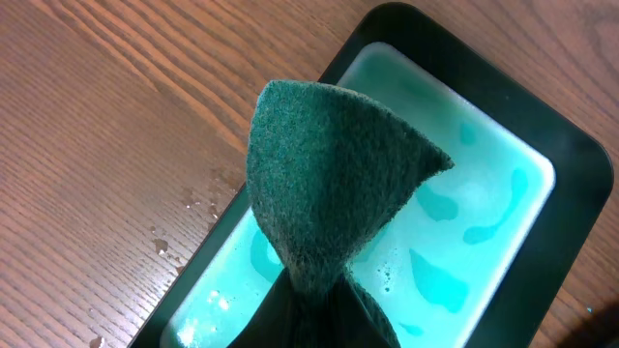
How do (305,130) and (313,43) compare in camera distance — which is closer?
(305,130)

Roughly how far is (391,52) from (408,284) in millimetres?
161

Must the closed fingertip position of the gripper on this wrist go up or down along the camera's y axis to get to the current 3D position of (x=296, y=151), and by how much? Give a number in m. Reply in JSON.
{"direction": "up", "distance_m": 0.040}

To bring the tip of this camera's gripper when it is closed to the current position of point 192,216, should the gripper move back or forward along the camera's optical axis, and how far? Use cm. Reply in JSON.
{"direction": "forward", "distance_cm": 10.9}

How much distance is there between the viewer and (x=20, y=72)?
7.85 inches

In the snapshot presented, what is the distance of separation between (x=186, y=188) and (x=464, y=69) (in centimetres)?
19.9

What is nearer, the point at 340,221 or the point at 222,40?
the point at 340,221

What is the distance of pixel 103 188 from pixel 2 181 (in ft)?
0.20

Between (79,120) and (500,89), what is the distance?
0.27 metres

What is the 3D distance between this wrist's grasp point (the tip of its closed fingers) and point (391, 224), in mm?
132

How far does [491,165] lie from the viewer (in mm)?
225

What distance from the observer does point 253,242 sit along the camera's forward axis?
20.4 centimetres

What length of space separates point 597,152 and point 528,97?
54mm

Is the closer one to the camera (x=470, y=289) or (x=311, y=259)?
(x=311, y=259)

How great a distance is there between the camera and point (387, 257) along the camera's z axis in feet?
0.70

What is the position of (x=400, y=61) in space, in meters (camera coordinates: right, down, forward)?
(0.063, -0.080, 0.221)

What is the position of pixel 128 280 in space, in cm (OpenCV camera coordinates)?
(-11.6, 6.7, 19.7)

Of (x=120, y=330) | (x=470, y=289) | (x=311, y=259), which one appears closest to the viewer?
(x=311, y=259)

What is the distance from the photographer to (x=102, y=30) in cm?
20.7

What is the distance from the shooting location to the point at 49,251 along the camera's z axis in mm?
193

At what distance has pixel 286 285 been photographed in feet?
0.26

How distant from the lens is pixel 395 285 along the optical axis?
0.695ft

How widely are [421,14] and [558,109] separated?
14.3 centimetres

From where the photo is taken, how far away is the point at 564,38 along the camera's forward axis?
0.799ft

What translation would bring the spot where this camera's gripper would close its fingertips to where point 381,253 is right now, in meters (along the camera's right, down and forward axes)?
(0.048, 0.020, 0.118)

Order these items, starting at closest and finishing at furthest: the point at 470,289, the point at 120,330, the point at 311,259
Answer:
1. the point at 311,259
2. the point at 120,330
3. the point at 470,289

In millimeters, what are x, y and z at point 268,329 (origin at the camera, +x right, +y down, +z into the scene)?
(-8, 30, 60)
